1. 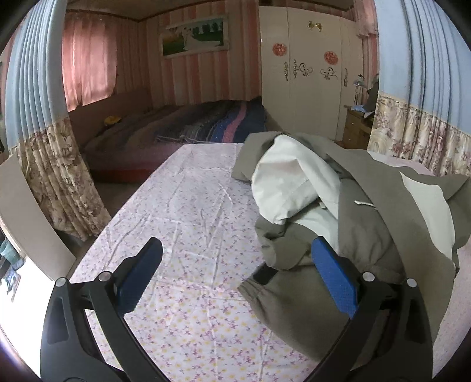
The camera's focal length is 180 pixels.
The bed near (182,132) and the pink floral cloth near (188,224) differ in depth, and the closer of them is the pink floral cloth.
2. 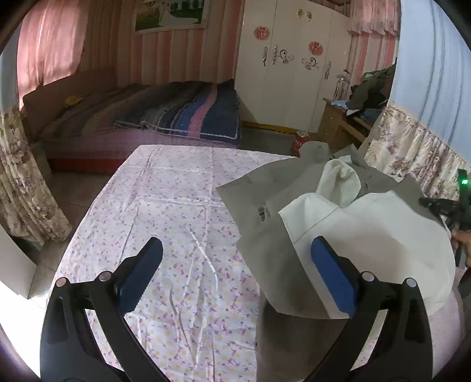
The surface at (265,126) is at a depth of 256.4 cm.
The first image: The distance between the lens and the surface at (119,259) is 23.1 cm.
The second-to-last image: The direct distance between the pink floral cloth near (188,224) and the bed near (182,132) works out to 131.4 cm.
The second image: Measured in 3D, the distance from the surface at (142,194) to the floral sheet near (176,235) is 11.0 cm.
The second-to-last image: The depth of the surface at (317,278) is 17.4 cm.
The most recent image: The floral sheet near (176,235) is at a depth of 23.8 cm.
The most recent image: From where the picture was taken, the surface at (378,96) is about 106.6 cm away.
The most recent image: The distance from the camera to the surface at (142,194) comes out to 28.9 cm.
